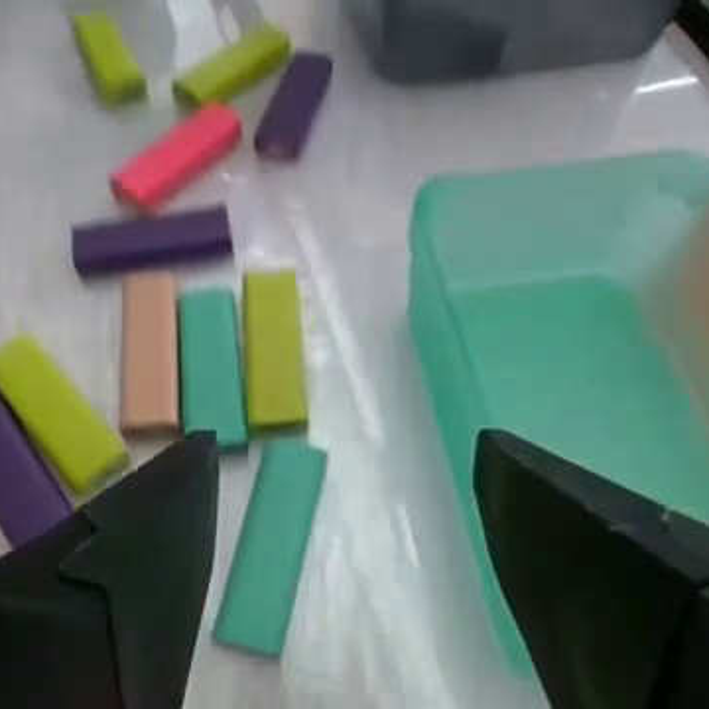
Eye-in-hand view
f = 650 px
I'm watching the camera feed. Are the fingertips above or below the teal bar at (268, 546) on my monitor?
above

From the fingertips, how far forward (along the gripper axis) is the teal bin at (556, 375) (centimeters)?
16.6 centimeters

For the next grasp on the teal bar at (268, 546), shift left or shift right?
left

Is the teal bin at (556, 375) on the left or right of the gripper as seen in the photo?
right

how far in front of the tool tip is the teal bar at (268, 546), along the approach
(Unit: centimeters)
9.8 centimeters

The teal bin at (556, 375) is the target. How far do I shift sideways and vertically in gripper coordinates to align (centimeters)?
11.2 centimeters to the right, then 5.1 centimeters down

